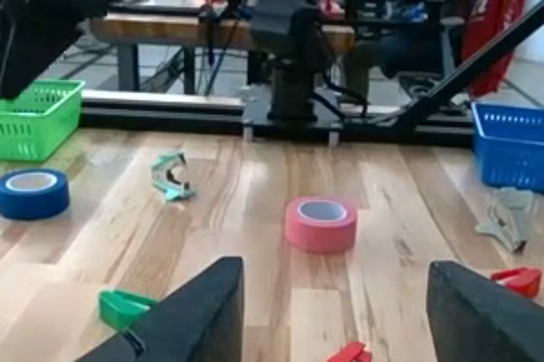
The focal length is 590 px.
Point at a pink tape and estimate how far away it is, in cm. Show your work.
Pixel: (321, 217)
Opposite edges: (286, 225), (355, 225)
Span in the image = 355 - 286 = 69 px
Actual span ≈ 5.7 cm
Distance from the camera = focal length · actual span / span in the image = 590 · 5.7 / 69 = 48.7 cm
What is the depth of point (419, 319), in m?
0.410
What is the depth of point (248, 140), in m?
0.741
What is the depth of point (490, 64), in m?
0.719
